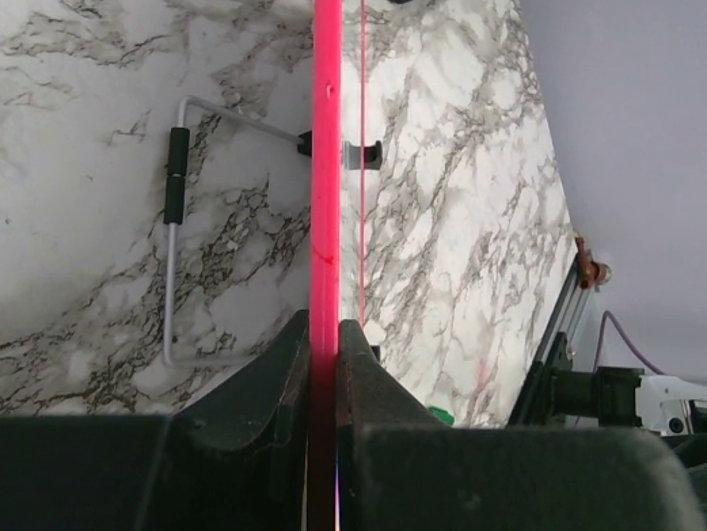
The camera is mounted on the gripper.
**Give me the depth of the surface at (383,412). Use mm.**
82 mm

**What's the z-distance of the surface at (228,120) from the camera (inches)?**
13.0 in

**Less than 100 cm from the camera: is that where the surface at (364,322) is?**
Yes

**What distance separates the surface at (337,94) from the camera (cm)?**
11.9 cm

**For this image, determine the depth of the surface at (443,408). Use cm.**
52.8 cm

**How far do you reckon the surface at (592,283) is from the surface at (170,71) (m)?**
0.813 m

